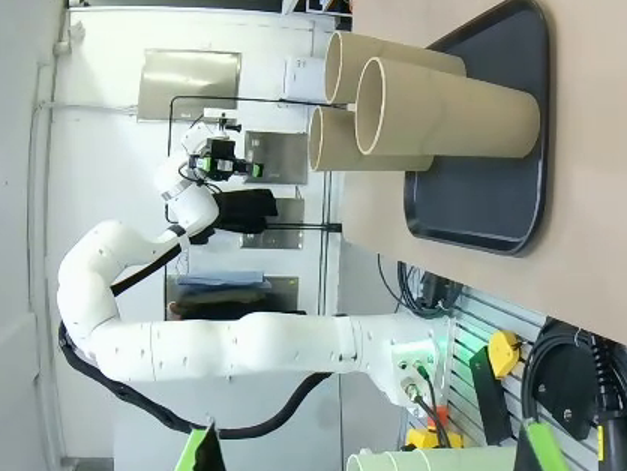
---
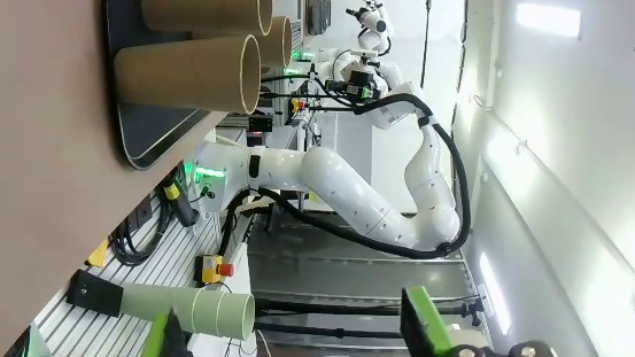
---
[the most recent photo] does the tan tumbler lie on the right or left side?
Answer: left
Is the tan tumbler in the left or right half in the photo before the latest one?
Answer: right
